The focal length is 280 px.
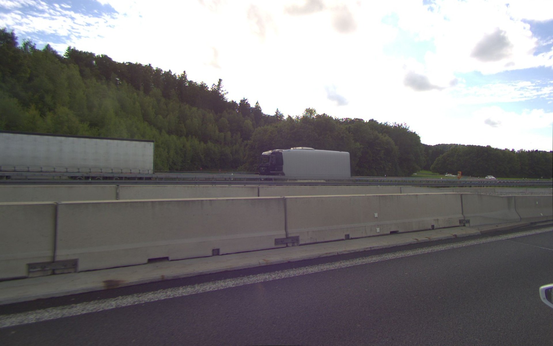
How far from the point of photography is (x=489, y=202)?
9423mm

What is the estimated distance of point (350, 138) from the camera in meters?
61.7

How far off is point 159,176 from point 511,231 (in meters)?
21.0

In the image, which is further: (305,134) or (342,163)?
(305,134)

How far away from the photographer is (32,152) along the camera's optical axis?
2175 cm

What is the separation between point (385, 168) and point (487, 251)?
69314mm

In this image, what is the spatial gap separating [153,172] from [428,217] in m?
17.8

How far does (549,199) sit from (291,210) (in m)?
12.6

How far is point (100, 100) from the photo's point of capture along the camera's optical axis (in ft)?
194

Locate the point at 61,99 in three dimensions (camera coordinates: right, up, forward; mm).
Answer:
(-35799, 12033, 46810)

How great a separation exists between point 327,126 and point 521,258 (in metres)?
51.1

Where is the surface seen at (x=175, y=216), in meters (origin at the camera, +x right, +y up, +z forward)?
(-1.65, -0.63, 4.54)

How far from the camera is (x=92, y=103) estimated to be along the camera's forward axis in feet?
183

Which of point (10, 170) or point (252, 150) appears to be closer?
point (10, 170)

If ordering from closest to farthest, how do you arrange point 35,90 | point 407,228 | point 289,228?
point 289,228
point 407,228
point 35,90

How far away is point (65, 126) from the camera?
32481 mm

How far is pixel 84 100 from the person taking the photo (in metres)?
51.0

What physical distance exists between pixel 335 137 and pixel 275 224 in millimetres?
53055

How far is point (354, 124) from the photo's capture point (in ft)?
227

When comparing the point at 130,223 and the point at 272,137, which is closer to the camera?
the point at 130,223

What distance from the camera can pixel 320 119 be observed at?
176 feet

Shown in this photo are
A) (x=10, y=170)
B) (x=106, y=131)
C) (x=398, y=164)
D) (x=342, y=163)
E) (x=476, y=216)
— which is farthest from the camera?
(x=398, y=164)

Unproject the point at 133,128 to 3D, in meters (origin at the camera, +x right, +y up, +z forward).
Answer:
(-35.27, 10.85, 68.85)
